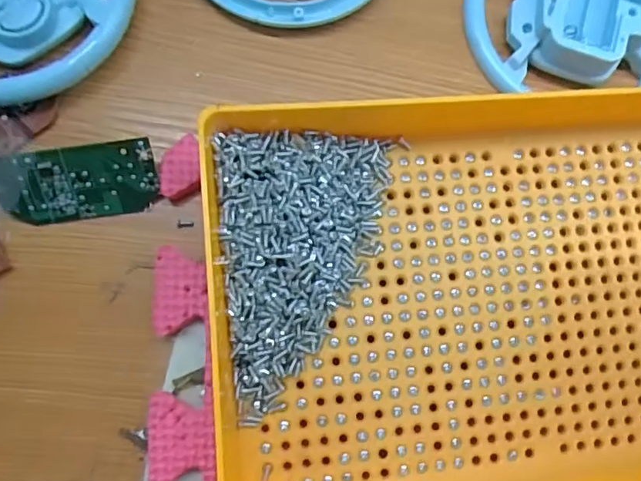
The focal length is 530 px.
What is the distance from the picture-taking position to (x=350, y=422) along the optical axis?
0.20 meters

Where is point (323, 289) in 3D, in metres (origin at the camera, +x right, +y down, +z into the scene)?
(0.003, 0.019, 0.200)

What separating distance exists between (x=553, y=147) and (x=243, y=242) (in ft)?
0.44

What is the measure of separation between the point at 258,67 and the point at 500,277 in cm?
14.0

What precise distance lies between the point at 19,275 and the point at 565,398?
0.22m

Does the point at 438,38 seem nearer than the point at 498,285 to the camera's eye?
No

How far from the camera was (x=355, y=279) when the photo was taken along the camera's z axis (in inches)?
8.06

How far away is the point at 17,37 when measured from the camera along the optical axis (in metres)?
0.23

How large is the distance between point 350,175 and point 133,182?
0.09 meters

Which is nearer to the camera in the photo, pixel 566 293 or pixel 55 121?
pixel 566 293

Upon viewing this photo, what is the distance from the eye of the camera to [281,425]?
0.20m

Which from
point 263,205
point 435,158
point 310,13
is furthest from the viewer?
point 310,13

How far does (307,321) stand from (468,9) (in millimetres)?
162

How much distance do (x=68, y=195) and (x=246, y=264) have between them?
0.08 metres

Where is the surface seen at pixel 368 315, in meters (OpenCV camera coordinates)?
(0.020, 0.029, 0.203)

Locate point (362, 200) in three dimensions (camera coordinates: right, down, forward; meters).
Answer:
(0.018, -0.015, 0.209)

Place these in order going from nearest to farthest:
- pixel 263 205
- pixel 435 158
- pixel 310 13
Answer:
1. pixel 263 205
2. pixel 435 158
3. pixel 310 13

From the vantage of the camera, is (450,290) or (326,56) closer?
(450,290)

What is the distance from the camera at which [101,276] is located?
0.742 ft

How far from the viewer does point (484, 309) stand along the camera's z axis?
0.20 meters

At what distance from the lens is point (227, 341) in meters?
0.19

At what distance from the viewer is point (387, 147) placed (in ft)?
0.71

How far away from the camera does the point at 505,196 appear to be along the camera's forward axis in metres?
0.21
